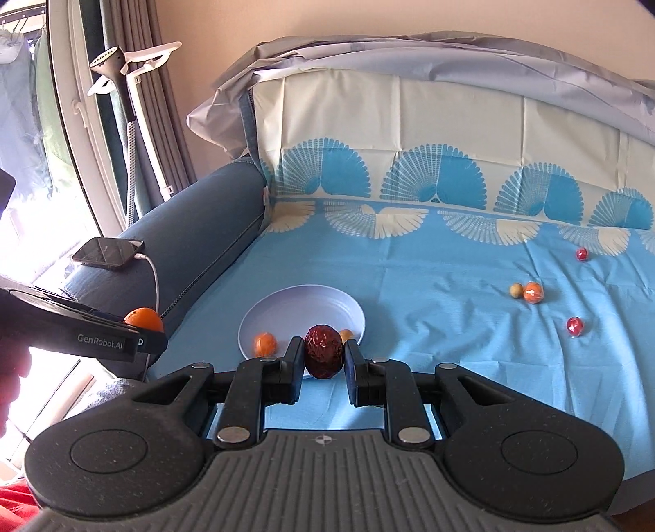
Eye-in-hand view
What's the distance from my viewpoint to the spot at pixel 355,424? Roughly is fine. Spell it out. Thirty-four centimetres
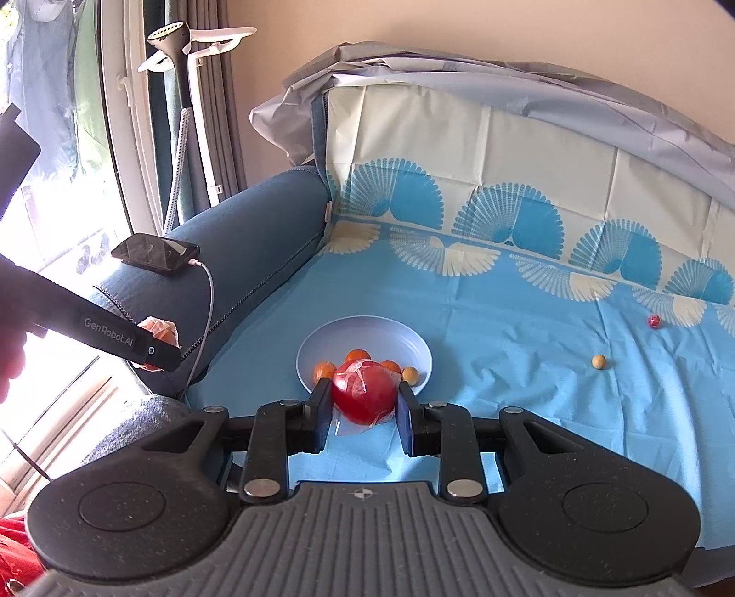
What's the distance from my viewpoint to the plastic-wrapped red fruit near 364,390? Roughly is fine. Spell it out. Thirteen centimetres
